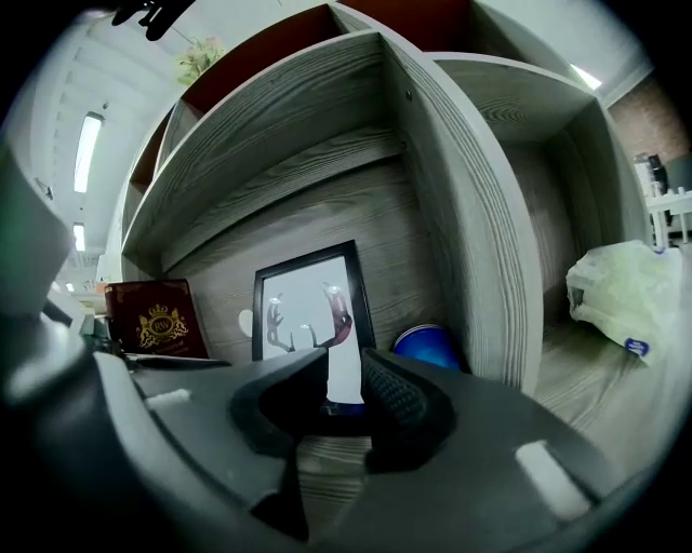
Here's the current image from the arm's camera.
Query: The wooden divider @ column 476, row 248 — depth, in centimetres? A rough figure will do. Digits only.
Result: 9
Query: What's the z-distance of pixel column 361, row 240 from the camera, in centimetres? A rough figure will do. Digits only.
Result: 19
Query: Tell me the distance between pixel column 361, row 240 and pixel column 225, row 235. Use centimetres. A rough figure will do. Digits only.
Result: 24
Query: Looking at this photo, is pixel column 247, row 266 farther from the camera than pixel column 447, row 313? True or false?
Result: true
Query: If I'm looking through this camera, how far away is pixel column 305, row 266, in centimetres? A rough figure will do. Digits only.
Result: 20
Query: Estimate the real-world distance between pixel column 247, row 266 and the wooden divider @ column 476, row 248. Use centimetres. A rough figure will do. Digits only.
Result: 28
